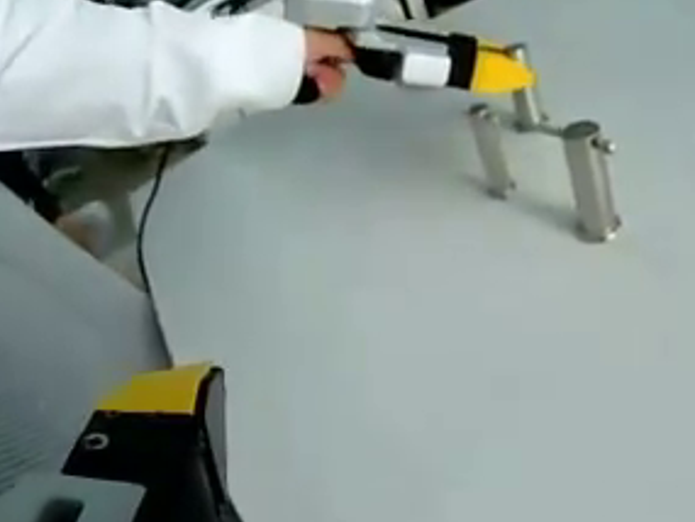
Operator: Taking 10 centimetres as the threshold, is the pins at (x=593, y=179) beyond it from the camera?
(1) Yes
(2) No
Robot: (1) Yes
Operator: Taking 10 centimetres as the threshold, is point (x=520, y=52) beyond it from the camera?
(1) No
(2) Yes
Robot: (2) Yes
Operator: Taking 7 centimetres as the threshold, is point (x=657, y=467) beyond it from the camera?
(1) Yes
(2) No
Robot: (1) Yes
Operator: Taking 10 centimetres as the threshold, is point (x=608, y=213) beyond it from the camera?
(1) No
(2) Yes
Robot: (2) Yes
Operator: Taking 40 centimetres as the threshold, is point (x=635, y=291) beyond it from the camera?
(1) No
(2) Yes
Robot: (1) No
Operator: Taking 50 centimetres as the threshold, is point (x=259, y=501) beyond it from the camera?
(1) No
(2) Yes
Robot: (1) No
